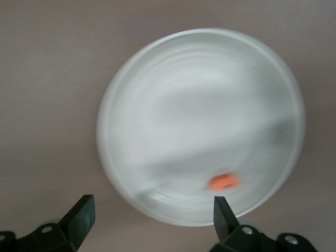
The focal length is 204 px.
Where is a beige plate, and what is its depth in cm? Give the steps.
Position in the image: (199, 94)
Opposite edges: (99, 157), (301, 97)
Size in pixels = √((301 - 99)² + (157 - 97)²) = 211 px
Actual size ≈ 22.9 cm
Depth = focal length · actual size / size in pixels = 204 · 22.9 / 211 = 22.1 cm
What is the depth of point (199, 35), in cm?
18.3
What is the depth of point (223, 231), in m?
0.121
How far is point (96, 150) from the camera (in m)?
0.225
